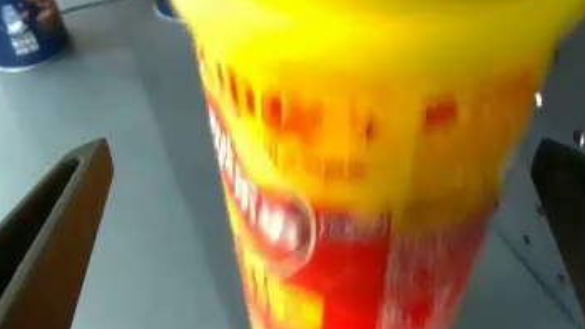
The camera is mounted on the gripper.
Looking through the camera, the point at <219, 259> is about 29.2 cm away.
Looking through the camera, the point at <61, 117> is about 37.2 cm away.
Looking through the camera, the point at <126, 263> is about 29.0 cm away.
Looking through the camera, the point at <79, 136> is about 35.8 cm away.
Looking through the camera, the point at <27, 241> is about 9.3 cm away.
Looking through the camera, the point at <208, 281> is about 28.3 cm away.
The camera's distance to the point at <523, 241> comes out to 28.7 cm.
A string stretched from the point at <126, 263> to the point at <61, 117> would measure 13.7 cm.
